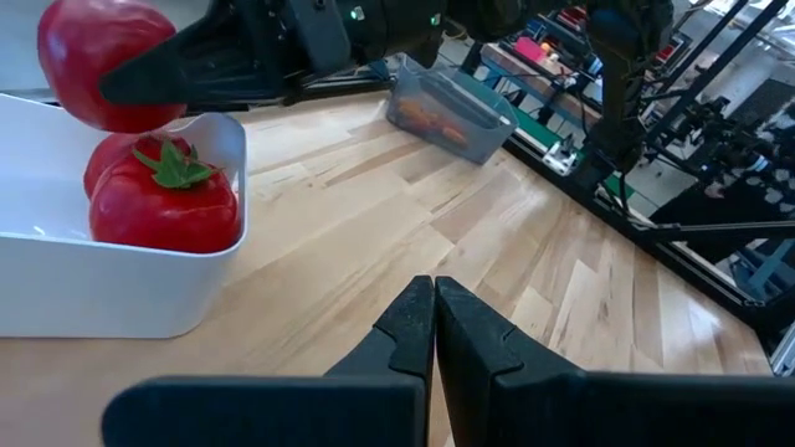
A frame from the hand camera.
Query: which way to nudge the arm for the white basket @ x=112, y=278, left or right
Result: Left.
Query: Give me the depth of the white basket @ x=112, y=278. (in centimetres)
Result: 18.1 centimetres.
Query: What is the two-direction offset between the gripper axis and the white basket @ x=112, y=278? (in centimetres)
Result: 14.1 centimetres left / 2.8 centimetres down.
